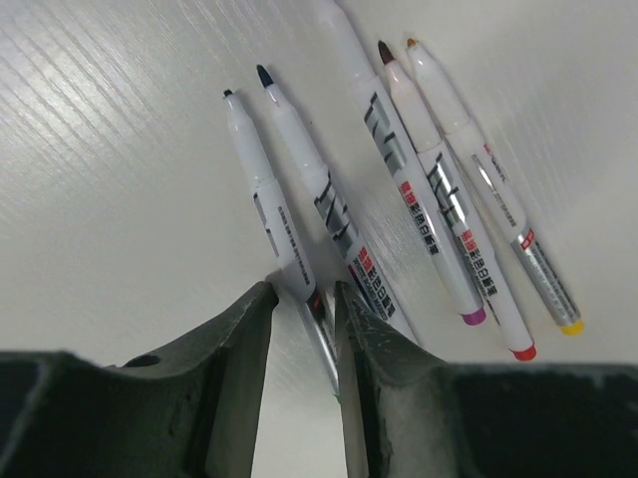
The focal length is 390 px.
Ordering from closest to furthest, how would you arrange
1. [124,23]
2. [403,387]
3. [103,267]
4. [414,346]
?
[403,387], [414,346], [124,23], [103,267]

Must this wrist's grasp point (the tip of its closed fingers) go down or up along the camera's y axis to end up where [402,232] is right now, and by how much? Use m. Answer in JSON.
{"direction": "up", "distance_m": 0.022}

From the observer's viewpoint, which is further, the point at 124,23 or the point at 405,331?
the point at 405,331

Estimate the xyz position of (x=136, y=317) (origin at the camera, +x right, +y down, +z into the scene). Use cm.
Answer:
(-7.0, 2.9, 15.0)

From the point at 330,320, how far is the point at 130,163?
0.297 ft

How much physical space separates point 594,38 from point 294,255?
0.119 meters

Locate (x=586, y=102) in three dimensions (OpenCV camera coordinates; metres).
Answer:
(0.089, -0.046, 0.128)

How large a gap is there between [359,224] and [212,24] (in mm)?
78

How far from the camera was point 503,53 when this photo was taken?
121 millimetres

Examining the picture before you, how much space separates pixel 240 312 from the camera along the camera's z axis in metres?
0.106

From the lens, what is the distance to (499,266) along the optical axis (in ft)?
0.479

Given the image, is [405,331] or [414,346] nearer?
[414,346]

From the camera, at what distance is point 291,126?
4.89 inches

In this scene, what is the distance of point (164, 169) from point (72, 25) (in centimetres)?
4.7

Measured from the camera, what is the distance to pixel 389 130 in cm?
12.4

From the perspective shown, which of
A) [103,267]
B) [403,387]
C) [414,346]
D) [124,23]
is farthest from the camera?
[103,267]

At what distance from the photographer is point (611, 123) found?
13.1 centimetres

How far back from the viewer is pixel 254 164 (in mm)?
130

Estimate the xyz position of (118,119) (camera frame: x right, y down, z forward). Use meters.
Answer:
(-0.063, -0.039, 0.123)

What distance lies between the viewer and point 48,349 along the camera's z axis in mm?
152

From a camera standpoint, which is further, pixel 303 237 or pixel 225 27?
pixel 303 237

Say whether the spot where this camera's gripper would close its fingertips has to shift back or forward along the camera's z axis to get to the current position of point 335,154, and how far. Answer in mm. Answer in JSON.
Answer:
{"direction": "back", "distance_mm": 19}

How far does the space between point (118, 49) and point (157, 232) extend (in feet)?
0.193

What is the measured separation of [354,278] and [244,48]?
0.084 metres

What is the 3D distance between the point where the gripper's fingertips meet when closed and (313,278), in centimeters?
0.7

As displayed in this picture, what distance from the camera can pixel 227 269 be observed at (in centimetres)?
14.4

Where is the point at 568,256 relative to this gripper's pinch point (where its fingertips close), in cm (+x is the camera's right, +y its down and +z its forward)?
(9.6, -1.3, 0.0)
